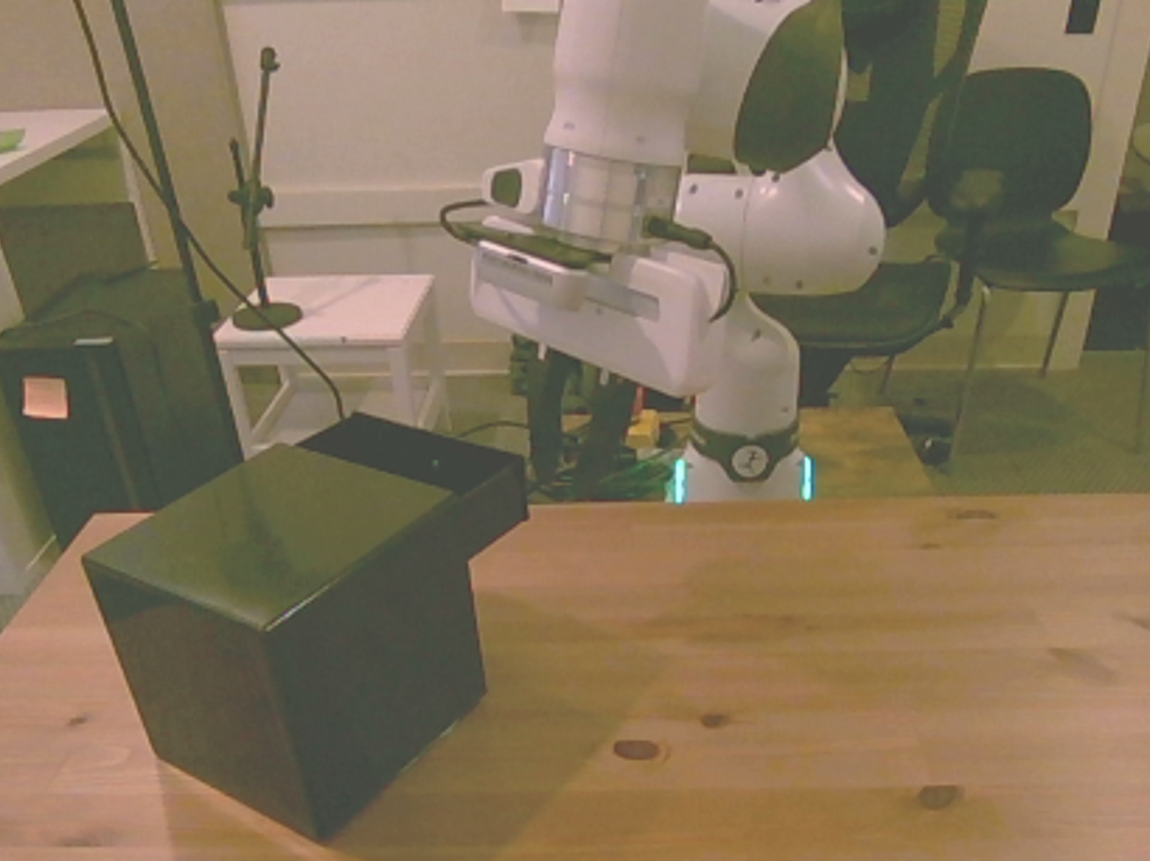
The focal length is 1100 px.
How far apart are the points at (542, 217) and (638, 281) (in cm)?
7.2
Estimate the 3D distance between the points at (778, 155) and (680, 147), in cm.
8.4
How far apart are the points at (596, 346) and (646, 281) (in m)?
0.06
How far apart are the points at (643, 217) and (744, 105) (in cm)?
10.8
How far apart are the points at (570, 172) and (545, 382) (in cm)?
14.5
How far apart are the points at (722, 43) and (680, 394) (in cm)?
22.0
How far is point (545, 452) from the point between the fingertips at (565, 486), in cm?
2.7
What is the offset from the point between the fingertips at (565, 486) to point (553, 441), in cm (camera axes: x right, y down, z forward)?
-0.8, -3.1, -0.1
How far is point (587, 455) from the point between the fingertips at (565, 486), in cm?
4.4
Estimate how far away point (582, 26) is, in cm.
61.2
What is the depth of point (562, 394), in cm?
75.1
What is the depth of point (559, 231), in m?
0.66
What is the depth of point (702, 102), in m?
0.69
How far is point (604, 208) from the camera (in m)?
0.64
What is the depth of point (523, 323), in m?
0.73
